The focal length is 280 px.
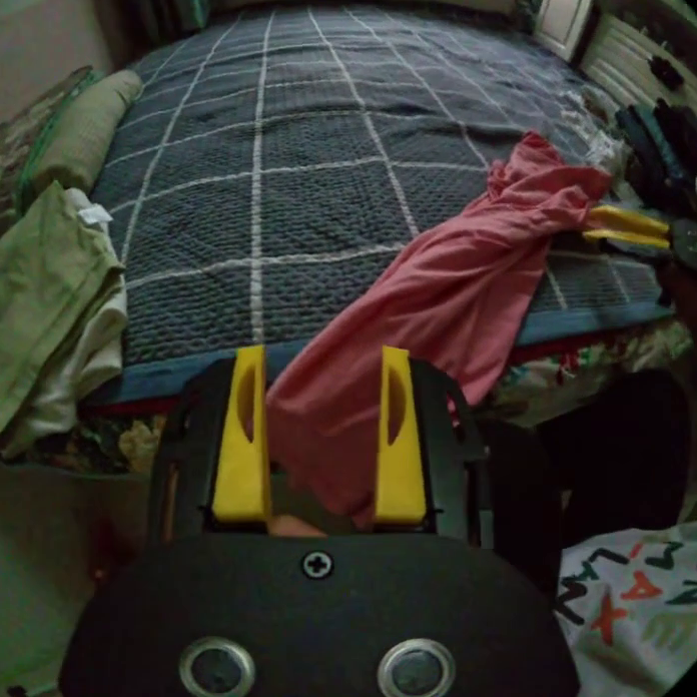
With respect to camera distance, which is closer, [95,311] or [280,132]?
[95,311]

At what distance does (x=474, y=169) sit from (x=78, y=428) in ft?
2.087

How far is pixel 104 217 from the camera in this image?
255 mm

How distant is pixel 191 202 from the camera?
304 mm

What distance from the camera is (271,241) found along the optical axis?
0.288 m

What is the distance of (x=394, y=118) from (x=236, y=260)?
381 millimetres

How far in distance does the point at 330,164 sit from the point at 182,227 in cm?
21.2

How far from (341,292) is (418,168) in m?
0.240

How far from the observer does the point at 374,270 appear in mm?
279

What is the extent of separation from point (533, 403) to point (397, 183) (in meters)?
0.318

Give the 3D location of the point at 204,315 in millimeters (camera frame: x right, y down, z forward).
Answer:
(-142, -32, 254)

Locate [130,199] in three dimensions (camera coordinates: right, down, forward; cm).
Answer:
(-32.4, -22.6, 30.7)

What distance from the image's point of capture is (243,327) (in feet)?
0.821

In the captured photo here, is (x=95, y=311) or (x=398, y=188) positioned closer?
(x=95, y=311)

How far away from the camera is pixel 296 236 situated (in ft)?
0.961

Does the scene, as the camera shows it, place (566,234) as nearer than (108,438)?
No

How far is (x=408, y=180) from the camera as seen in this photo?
0.335 metres

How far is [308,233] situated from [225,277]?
0.338 ft

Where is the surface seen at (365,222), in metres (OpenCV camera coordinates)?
(0.020, -0.143, 0.303)

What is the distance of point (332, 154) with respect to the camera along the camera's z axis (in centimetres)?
34.3

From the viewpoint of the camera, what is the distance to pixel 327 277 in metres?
0.276
